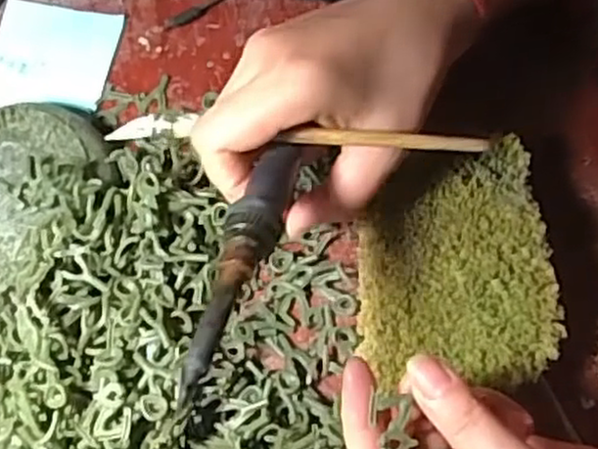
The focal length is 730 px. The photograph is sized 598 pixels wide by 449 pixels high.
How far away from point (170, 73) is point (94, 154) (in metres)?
0.08

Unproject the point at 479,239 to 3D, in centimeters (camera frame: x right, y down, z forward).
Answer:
(8.6, 0.7, 34.6)

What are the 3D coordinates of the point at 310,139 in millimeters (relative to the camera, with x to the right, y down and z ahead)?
(5, -35, 300)

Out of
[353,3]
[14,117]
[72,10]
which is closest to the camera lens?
[353,3]

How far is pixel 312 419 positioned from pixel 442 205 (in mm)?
121

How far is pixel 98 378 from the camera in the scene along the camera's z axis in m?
0.33

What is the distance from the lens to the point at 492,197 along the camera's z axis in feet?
1.16

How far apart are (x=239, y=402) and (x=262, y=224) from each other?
12.2 centimetres

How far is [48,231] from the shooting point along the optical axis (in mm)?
356

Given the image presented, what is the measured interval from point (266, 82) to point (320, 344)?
0.15m

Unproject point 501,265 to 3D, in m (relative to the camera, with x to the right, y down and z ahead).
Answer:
(0.095, 0.019, 0.341)

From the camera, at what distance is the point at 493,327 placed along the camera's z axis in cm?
33.6

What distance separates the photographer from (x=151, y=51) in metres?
0.45

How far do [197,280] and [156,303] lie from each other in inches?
0.97

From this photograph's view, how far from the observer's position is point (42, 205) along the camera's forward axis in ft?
1.20

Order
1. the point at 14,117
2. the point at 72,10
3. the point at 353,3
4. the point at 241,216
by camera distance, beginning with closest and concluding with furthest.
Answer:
the point at 241,216, the point at 353,3, the point at 14,117, the point at 72,10

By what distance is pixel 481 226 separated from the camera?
34.7 cm

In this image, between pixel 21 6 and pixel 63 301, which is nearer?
pixel 63 301

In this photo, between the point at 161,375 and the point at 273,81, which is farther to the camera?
the point at 161,375

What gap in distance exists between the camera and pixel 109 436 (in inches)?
12.85

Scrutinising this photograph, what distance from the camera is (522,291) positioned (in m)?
0.34

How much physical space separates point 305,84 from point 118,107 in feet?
0.61

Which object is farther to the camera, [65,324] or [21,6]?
[21,6]
